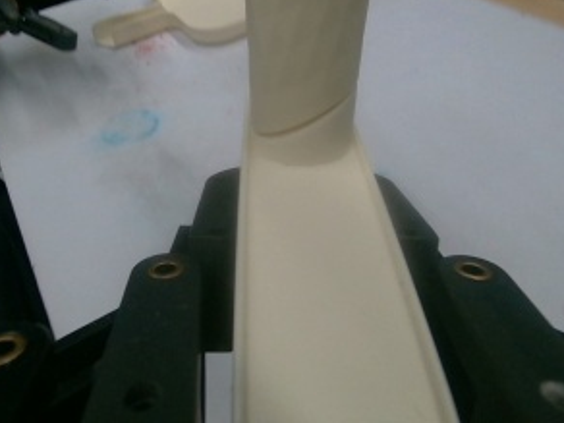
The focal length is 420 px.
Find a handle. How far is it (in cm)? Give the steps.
Position in the image: (118, 31)
Endpoints: (95, 39), (170, 14)
Apparent size = sqrt((170 - 95)**2 + (39 - 14)**2) = 79 px
Actual size ~ 8.5 cm
Depth = focal length * actual size / apparent size = 420 * 8.5 / 79 = 45.2 cm
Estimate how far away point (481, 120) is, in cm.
31.9
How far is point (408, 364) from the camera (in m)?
0.064
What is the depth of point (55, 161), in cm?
33.6
